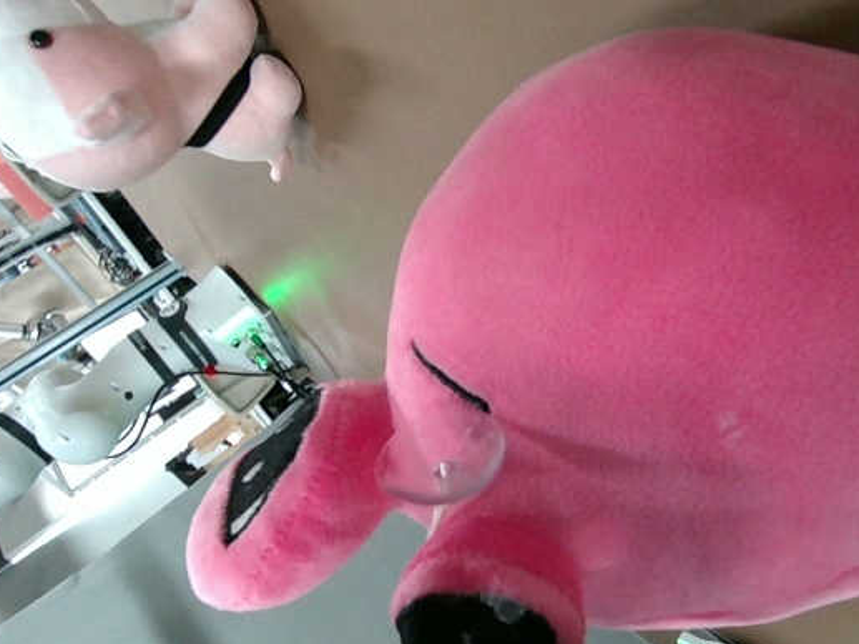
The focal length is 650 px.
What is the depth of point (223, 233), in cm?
97.1
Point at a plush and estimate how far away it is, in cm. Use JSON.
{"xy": [721, 331], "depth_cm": 10.8}
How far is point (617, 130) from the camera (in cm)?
11.9
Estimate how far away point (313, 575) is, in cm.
12.4
